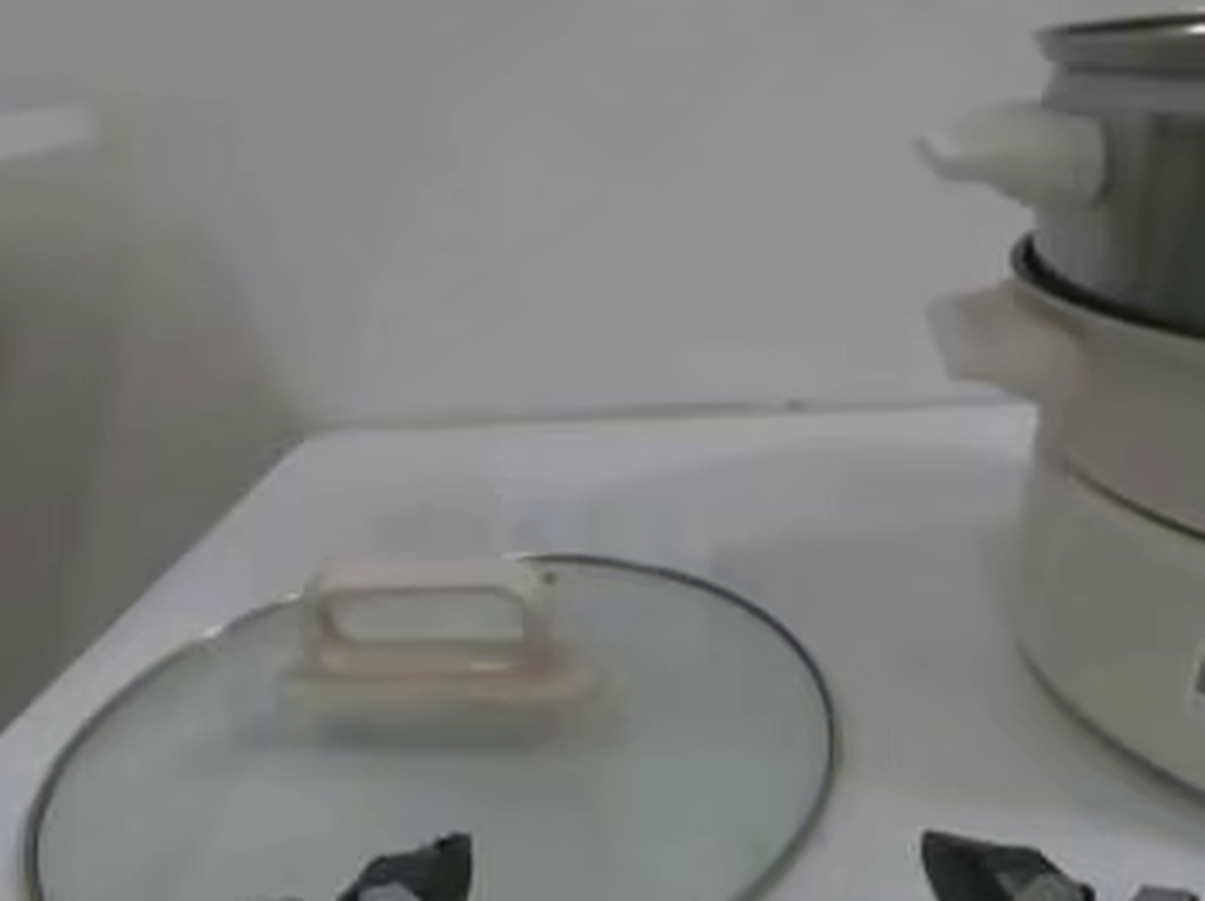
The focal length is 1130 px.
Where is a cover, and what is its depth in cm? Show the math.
Pixel: (435, 776)
Edges: (26, 851), (831, 703)
Size in pixels = √((831 - 26)² + (851 - 703)²) = 818 px
Actual size ≈ 28.5 cm
Distance from the camera = focal length · actual size / size in pixels = 1130 · 28.5 / 818 = 39.4 cm
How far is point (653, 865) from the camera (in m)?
0.350
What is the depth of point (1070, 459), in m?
0.362
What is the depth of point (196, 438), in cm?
76.1
